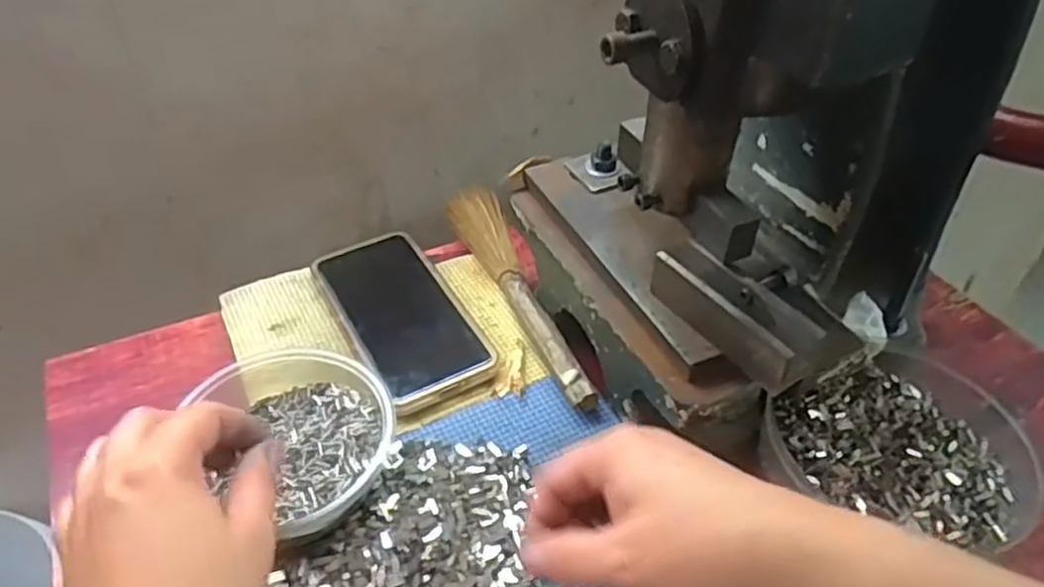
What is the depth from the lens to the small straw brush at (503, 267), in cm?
50.9
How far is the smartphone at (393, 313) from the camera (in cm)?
48.8
